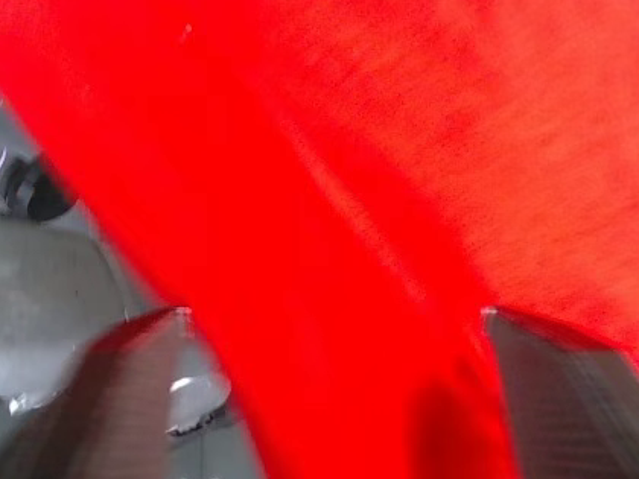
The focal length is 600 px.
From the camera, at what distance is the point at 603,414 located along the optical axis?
0.069 meters

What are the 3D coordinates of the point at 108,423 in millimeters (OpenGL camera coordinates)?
(-25, -22, -68)

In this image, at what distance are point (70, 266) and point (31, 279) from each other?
1.04 inches

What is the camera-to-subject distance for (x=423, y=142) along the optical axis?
124 millimetres

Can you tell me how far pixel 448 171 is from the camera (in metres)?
0.124

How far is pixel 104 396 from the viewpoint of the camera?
71 mm

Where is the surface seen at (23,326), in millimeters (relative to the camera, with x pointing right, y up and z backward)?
(-141, -41, -277)

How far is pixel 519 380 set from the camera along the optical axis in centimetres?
9.1

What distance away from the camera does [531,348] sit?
86 millimetres

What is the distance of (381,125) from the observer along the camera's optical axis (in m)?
0.126

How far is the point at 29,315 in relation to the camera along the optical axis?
28.0 cm

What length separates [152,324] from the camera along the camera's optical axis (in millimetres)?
94

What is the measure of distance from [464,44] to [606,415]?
85mm

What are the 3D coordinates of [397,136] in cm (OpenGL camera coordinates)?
(1.6, 2.1, -12.5)
